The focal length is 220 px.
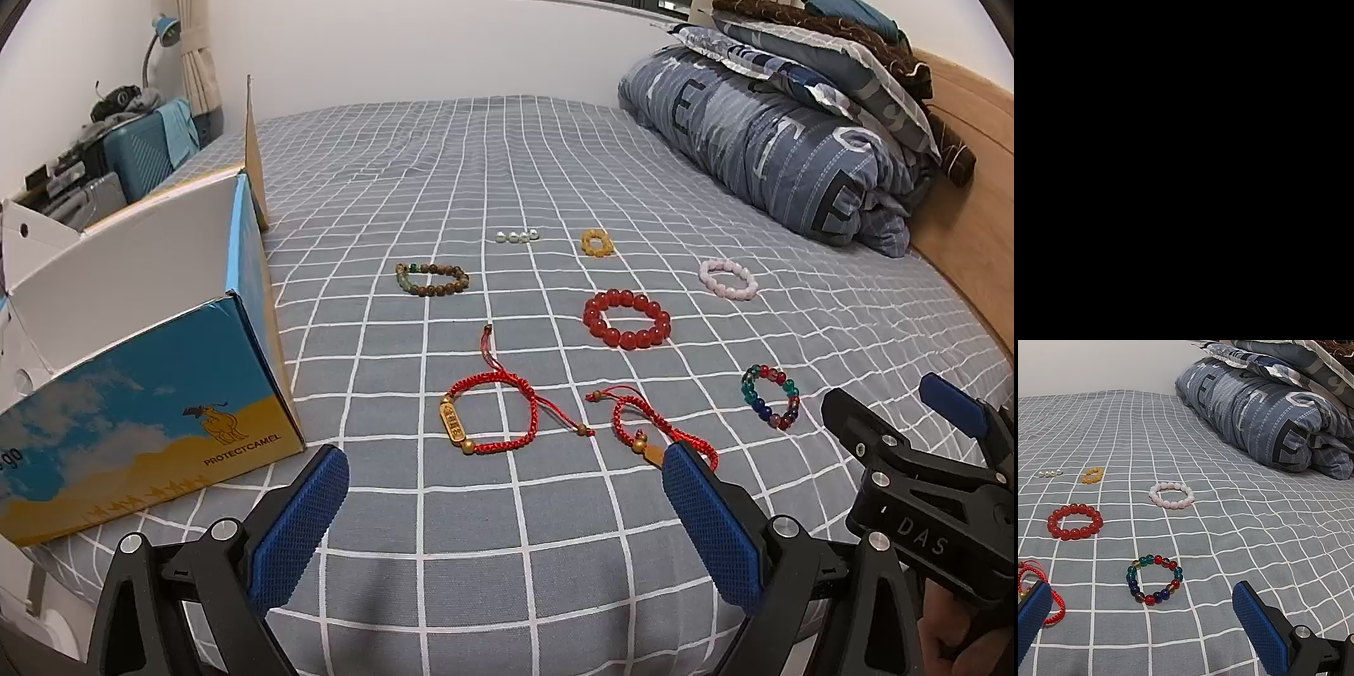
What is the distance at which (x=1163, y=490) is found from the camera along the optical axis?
1.268ft

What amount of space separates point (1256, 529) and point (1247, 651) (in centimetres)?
19.2

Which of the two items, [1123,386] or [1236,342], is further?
[1123,386]

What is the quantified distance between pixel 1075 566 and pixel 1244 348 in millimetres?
969

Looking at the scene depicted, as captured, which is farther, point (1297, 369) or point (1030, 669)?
point (1297, 369)

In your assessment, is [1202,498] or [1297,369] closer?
[1202,498]

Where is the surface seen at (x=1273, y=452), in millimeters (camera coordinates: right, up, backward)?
(236, 147, -556)

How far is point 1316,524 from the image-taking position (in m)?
0.368

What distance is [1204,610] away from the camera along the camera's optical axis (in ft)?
0.676

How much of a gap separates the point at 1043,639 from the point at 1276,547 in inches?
11.91

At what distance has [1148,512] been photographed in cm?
32.6

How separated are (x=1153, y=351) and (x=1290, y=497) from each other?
1.092 m

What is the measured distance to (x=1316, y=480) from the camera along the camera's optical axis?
1.868 feet

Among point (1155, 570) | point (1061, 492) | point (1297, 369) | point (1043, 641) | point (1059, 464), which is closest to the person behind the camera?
point (1043, 641)

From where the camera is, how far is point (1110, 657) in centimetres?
14.2

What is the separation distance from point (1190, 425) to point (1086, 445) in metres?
0.475

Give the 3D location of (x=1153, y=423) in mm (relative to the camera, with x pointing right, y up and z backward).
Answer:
(-116, 332, -829)

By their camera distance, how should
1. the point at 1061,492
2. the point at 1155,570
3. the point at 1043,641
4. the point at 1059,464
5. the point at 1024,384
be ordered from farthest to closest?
the point at 1024,384 → the point at 1059,464 → the point at 1061,492 → the point at 1155,570 → the point at 1043,641

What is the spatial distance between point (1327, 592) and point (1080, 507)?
36.8cm

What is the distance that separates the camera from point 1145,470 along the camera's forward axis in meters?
0.444

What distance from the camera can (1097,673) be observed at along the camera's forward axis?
0.127 metres

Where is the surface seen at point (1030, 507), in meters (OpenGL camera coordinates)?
(-0.233, 0.004, -0.279)

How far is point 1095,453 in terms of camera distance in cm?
50.2
